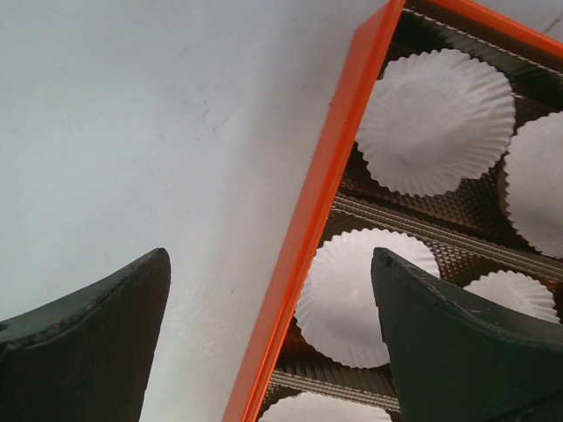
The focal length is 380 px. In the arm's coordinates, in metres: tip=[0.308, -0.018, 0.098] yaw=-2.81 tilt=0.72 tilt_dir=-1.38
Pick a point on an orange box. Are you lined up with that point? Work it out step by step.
Orange box: pixel (506, 37)
Where the gripper would land if lowered vertically: (254, 217)
Gap right in the image: about 0.124 m
Gap up in the image: about 0.096 m
Image right, in the arm's axes = (cos(yaw), sin(yaw)) = (cos(-2.81), sin(-2.81)) = (-0.946, -0.326)
Image up, in the arm's axes = (-sin(yaw), cos(yaw)) = (0.326, -0.946)
Move = gap right * image right + gap up * image up = 0.124 * (-0.946, -0.326) + 0.096 * (0.326, -0.946) = (-0.086, -0.131) m
Target = tip + move = (0.308, -0.018) + (-0.086, -0.131) = (0.222, -0.149) m
Distance to move = sqrt((-0.086)^2 + (-0.131)^2) = 0.157 m
Lined up (within 0.02 m)? 0.157 >= 0.02, so no
